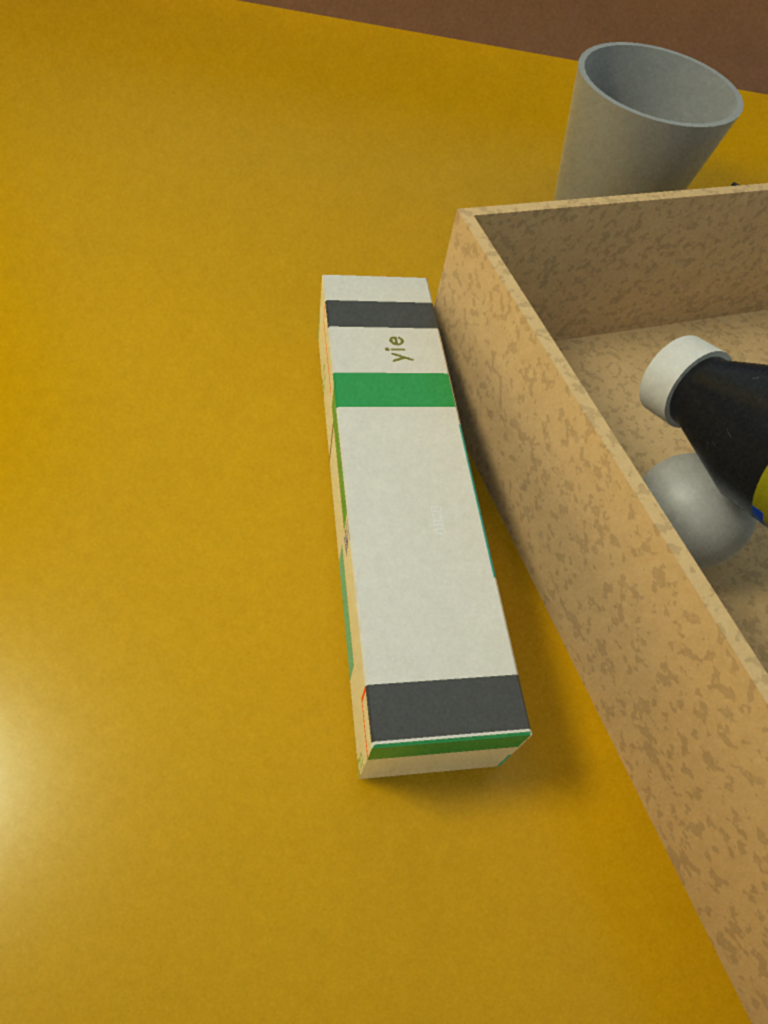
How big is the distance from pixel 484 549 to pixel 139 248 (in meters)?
0.235

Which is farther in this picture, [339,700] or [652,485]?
[652,485]

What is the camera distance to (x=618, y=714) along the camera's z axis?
0.222 meters

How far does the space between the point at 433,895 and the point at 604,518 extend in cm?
12.0

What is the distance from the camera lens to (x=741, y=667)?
0.547ft

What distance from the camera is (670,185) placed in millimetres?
344

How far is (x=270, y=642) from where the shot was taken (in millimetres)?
233

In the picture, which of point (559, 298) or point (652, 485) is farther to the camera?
point (559, 298)

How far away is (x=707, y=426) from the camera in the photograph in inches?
8.69

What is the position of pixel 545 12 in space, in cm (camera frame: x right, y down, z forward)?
(13.8, -42.6, 59.2)

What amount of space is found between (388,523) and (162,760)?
0.099 meters

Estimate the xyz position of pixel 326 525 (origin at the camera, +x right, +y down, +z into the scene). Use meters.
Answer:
(-0.022, 0.005, 0.262)

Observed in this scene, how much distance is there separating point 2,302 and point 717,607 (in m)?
0.306

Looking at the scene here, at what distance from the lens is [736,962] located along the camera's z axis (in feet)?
0.626

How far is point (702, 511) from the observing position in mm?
237

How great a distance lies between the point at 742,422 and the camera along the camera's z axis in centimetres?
20.7

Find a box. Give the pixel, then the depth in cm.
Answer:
(411, 541), 22.1 cm

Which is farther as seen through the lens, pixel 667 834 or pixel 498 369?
pixel 498 369
